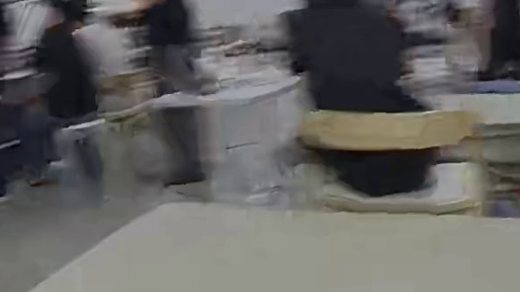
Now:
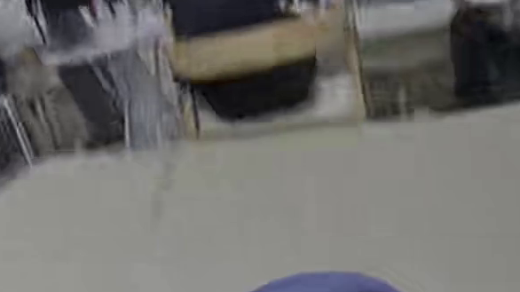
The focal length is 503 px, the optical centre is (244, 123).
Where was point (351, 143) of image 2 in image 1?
[494, 238]
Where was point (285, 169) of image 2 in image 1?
[439, 256]
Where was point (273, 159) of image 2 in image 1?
[423, 244]
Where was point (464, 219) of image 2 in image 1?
out of view
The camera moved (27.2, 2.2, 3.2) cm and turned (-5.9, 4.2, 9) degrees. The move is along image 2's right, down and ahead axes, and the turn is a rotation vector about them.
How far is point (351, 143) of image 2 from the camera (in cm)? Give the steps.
In image 1: (494, 238)
Lens distortion: too large to triangulate
Depth ≈ 101.0 cm
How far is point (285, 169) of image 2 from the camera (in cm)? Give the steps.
In image 1: (439, 256)
Lens distortion: too large to triangulate
Depth ≈ 96.2 cm
